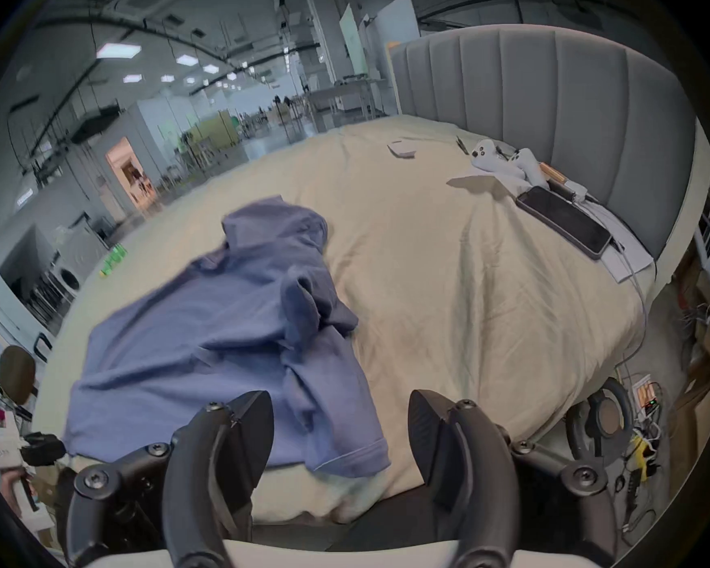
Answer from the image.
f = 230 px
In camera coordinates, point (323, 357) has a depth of 17 cm.
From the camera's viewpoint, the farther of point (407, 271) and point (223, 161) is point (223, 161).
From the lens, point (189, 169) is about 464 cm away.
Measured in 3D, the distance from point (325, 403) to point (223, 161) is 586 cm.
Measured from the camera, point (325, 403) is 15 cm away.
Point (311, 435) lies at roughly 15 cm from the camera.
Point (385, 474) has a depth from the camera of 13 cm.
